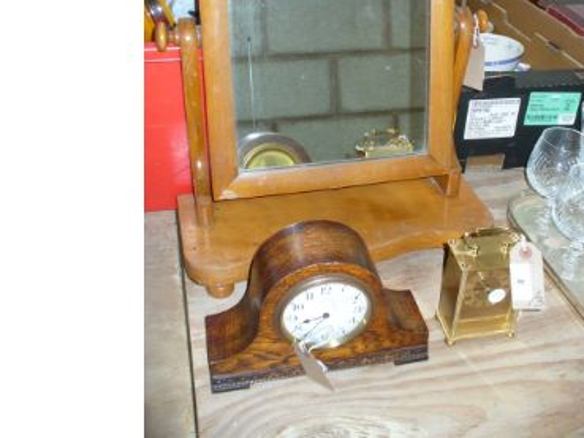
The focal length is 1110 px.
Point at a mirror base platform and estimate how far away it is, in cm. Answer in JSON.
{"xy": [348, 206], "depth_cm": 155.5}
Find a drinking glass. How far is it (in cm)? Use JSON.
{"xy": [576, 222], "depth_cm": 158.7}
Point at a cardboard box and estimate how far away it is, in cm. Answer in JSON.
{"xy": [527, 26], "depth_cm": 198.9}
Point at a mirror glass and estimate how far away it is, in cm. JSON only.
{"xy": [329, 21], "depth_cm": 149.3}
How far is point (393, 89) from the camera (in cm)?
153.5
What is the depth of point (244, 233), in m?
1.484
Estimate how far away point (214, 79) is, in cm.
140.8
